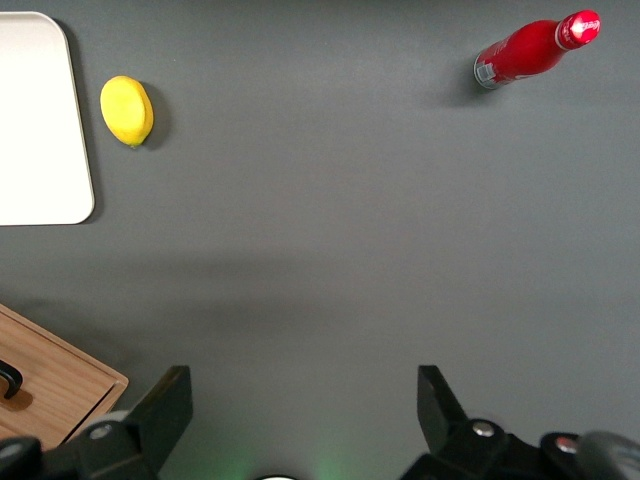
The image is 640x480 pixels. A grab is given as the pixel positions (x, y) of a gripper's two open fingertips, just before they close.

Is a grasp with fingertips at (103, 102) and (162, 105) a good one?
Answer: Yes

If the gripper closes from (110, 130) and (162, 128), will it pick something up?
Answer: Yes

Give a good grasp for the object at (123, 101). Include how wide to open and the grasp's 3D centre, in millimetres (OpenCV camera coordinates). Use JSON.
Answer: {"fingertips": [[99, 112], [166, 107]], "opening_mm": 89, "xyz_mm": [-253, -172, 506]}

